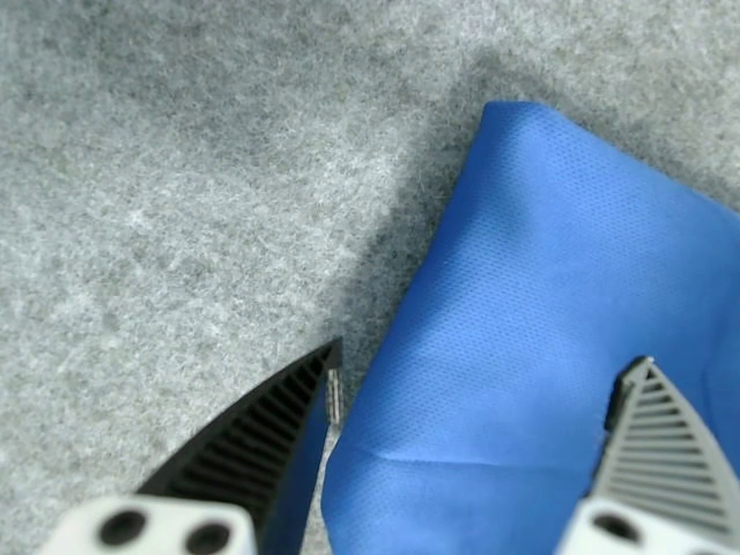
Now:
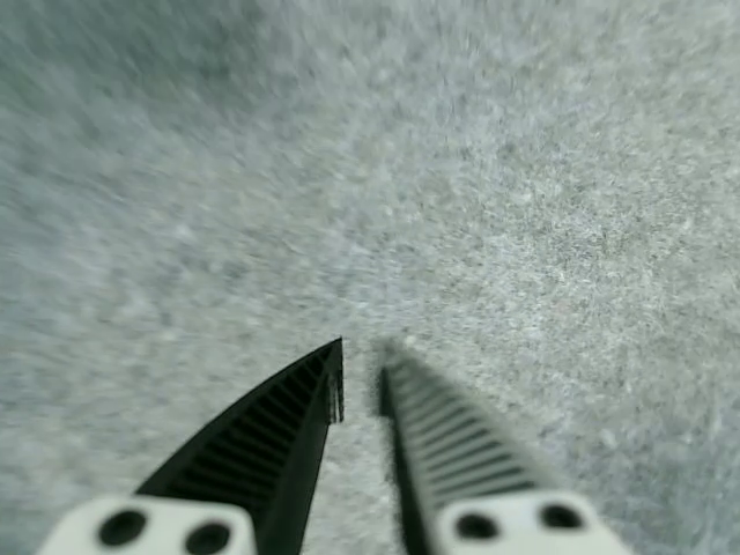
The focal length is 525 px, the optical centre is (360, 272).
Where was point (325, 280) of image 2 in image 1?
[304, 287]
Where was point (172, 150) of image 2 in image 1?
[128, 120]
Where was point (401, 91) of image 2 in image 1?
[409, 71]
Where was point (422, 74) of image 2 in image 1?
[436, 52]
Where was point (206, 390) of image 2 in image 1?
[156, 405]
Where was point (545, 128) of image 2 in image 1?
hidden
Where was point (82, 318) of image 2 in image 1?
[10, 314]
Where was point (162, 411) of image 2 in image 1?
[102, 426]
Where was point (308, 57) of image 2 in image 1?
[300, 19]
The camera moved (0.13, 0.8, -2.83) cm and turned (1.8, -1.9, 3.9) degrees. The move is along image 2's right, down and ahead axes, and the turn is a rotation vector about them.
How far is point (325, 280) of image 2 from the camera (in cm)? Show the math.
Same point in image 1: (304, 287)
Lens distortion: small
Corrected for the turn = (304, 287) rotated by (-1.8, 1.9, -3.9) degrees = (323, 307)
Disparity in y = 307 - 280 = 27 px
Pixels from centre = 307 - 272 = 35 px
Depth = (focal length * move down - pixels from centre * move ahead) / disparity = (525 * 0.8 - 35 * (-2.83)) / 27 = (420 - (-99.05)) / 27 = 519.05 / 27 = 19.2 cm
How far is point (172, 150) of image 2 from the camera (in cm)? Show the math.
Same point in image 1: (128, 120)
Lens distortion: small
Corrected for the turn = (128, 120) rotated by (-1.8, 1.9, -3.9) degrees = (141, 155)
Disparity in x = 141 - 172 = -31 px
Pixels from centre = 141 - 360 = -219 px
Depth = (focal length * move right - pixels from centre * move ahead) / disparity = (525 * 0.13 - (-219) * (-2.83)) / (-31) = (68.25 - 619.77) / (-31) = -551.52 / (-31) = 17.8 cm
